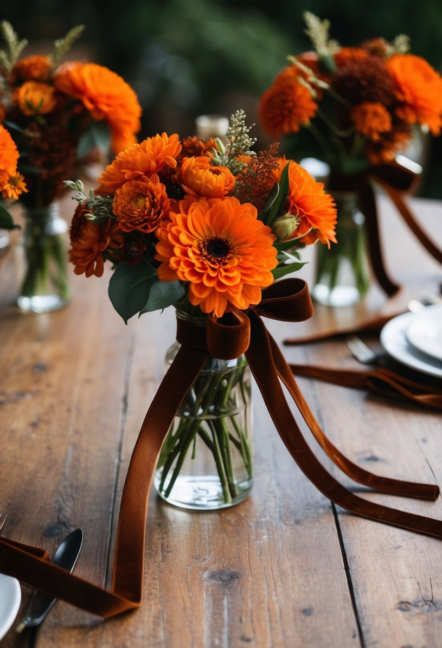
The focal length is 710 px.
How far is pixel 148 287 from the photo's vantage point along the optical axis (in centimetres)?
72

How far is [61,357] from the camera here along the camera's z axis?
3.94ft

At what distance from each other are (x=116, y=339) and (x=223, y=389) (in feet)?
1.68

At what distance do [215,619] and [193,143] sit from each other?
18.9 inches

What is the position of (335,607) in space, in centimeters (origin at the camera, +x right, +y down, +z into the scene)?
(11, 27, 68)

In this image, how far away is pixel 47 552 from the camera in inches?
29.6

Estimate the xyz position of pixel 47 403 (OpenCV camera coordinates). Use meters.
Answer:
(-0.26, 0.12, 1.06)

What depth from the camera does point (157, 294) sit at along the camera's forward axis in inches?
27.9

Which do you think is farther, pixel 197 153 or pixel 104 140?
pixel 104 140

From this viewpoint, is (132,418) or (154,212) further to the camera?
(132,418)

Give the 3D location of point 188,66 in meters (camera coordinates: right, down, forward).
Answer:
(-0.20, -1.59, 4.41)

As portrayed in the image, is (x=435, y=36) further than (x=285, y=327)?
Yes

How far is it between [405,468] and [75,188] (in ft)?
1.74

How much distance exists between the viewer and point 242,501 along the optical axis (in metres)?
0.84

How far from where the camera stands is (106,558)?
0.75 meters

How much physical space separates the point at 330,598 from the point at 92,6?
16.8 feet

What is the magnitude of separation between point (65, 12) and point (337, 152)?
175 inches

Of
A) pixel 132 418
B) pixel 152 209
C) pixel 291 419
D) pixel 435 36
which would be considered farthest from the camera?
pixel 435 36

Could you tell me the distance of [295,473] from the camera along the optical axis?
35.4 inches

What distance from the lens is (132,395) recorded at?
42.7 inches

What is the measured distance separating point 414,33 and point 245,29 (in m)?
0.97

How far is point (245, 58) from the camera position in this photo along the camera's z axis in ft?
13.5

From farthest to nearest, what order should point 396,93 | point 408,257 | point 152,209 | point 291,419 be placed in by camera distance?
point 408,257
point 396,93
point 291,419
point 152,209
